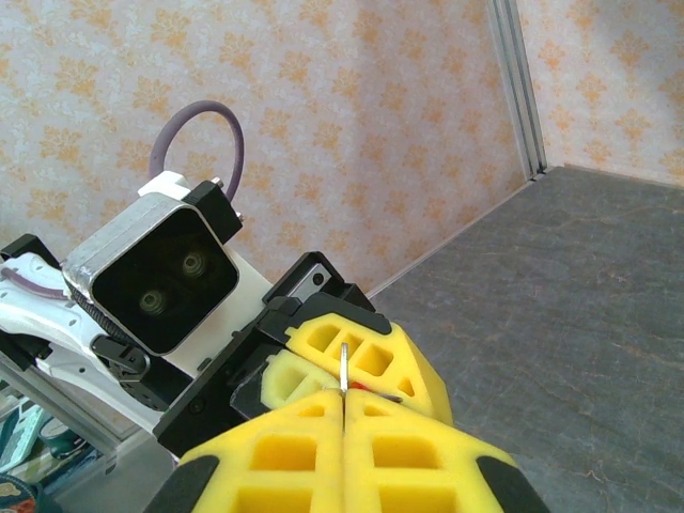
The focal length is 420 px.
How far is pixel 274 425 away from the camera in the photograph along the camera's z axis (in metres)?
0.074

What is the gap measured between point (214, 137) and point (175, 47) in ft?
0.441

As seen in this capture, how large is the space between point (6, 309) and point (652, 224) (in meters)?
0.813

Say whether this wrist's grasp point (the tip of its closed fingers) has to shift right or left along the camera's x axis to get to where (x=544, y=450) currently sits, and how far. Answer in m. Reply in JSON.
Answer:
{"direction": "right", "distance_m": 0.214}

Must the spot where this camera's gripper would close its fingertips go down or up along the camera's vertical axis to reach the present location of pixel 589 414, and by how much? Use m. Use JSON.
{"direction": "down", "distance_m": 0.143}

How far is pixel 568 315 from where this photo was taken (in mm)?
569

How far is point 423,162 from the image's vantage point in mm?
830

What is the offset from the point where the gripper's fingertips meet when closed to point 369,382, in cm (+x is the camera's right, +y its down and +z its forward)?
(0.7, 0.5, 3.7)

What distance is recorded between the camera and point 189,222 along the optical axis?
0.141 meters

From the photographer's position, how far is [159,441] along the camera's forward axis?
0.146 metres

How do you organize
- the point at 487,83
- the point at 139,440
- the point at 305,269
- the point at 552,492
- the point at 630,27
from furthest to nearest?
the point at 487,83 → the point at 139,440 → the point at 630,27 → the point at 552,492 → the point at 305,269

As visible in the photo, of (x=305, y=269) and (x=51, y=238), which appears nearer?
(x=305, y=269)

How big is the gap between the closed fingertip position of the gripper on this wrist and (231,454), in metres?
0.034

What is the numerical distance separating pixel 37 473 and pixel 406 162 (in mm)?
886

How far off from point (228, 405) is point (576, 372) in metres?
0.477

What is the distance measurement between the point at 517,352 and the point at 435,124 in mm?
461

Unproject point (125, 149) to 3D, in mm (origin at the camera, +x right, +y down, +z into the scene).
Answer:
(-329, -155, 618)

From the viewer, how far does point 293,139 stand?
711mm

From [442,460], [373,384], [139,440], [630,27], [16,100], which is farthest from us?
[139,440]

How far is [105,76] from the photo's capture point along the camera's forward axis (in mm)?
577

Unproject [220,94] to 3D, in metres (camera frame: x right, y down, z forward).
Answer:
(-0.194, -0.245, 0.643)

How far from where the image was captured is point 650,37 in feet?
1.959

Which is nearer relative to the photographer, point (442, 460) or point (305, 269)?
point (442, 460)

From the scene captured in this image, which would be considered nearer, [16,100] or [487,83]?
[16,100]

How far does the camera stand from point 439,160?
84.4 cm

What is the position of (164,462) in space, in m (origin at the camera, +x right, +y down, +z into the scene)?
(-0.296, 0.340, 0.673)

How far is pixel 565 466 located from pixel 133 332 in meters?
0.457
